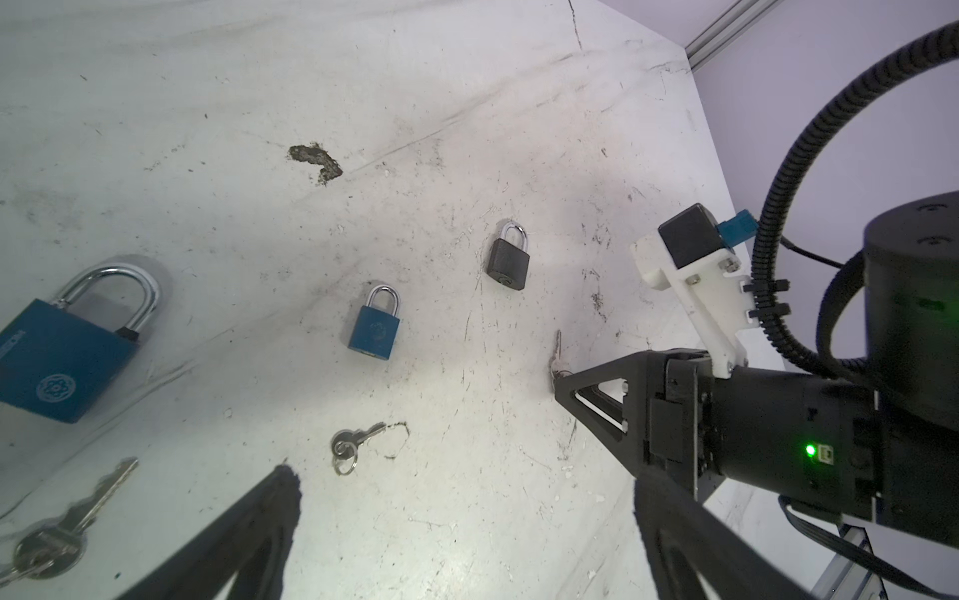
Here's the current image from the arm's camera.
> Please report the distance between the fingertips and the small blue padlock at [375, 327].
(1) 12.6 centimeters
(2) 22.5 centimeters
1
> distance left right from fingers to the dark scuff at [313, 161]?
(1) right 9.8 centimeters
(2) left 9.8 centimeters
2
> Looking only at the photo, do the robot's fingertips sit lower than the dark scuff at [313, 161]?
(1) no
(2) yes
2
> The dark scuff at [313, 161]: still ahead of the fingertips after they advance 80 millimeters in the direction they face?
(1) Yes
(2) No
1
